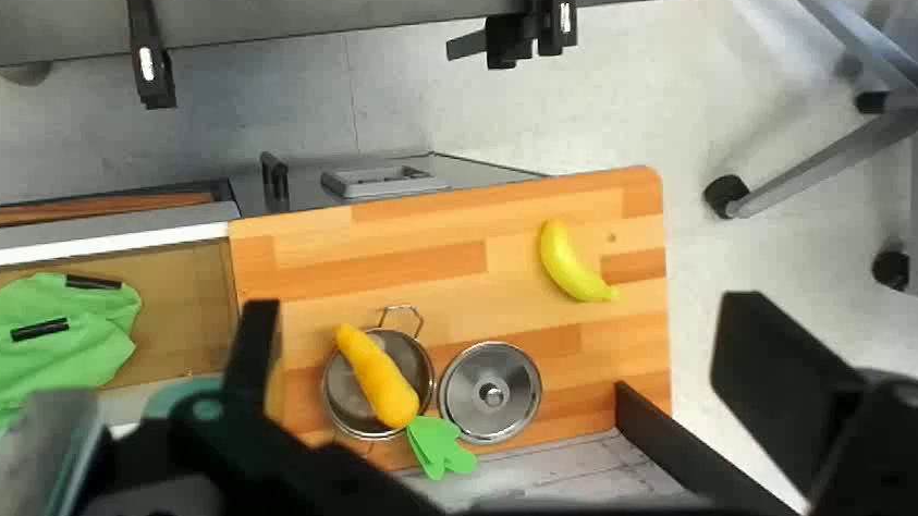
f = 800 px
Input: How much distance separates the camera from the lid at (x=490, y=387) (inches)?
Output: Approx. 28.7 in.
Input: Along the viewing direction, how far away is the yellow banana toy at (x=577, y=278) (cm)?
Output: Approx. 70.8 cm.
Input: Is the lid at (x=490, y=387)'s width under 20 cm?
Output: Yes.
